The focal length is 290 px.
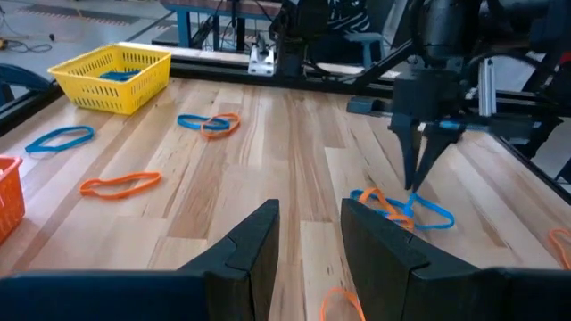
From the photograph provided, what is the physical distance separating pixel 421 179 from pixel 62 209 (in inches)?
14.68

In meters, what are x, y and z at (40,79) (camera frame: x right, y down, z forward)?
(-0.357, -0.120, 0.413)

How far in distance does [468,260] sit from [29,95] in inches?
23.29

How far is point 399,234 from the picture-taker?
7.5 cm

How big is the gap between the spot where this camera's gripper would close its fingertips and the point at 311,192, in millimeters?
228

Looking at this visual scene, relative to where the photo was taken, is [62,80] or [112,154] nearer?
[112,154]

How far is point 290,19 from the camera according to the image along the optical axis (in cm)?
50.1

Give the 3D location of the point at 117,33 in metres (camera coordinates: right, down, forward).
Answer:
(-2.091, -1.593, 3.518)

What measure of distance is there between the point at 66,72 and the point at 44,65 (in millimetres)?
2982

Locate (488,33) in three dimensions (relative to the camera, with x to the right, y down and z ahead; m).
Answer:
(0.187, -0.120, 0.265)

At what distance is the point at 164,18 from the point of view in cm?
423.9

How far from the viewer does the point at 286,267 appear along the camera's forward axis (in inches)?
9.99

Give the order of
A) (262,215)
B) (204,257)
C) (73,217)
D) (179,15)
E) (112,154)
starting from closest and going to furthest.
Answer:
1. (204,257)
2. (262,215)
3. (73,217)
4. (112,154)
5. (179,15)

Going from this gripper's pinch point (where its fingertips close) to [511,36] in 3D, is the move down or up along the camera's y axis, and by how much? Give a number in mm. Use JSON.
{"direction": "up", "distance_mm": 131}

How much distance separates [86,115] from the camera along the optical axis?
41.2 centimetres

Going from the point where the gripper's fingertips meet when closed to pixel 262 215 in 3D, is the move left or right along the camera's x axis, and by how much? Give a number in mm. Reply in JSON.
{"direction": "left", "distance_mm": 18}

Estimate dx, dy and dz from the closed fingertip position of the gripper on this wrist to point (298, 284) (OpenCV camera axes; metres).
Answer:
(-0.001, 0.083, 0.131)

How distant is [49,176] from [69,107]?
0.17m

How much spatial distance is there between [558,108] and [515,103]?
0.330 ft

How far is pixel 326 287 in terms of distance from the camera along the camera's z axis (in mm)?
242

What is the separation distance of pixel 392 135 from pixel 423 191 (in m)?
0.14

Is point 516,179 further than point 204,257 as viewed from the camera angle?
Yes

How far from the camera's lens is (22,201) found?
10.11 inches

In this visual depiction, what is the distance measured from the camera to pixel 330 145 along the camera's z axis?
0.42 meters

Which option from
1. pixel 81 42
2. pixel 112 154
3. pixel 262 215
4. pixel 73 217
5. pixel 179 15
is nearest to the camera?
pixel 262 215

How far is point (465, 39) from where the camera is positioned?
0.28 meters

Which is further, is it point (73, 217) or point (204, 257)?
point (73, 217)
